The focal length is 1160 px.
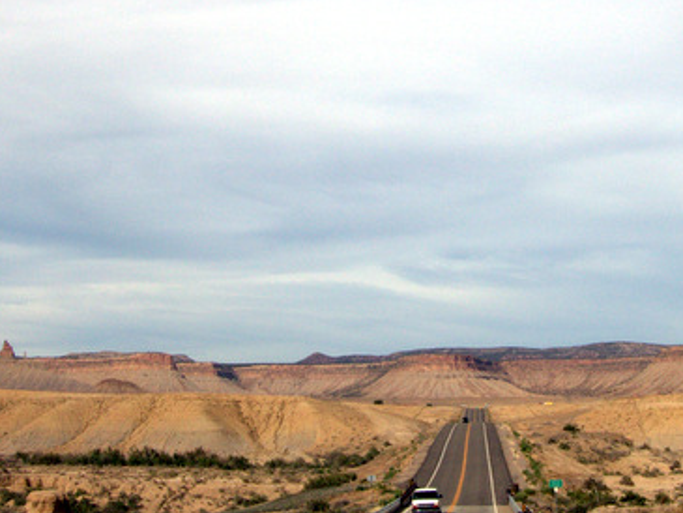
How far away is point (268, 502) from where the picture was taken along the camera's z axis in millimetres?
70179

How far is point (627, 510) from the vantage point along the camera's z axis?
50.7 metres

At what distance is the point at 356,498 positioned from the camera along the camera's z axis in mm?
70116

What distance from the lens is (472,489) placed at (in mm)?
74734

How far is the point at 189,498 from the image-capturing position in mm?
72923

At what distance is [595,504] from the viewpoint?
5690 centimetres

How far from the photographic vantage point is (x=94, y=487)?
244 ft
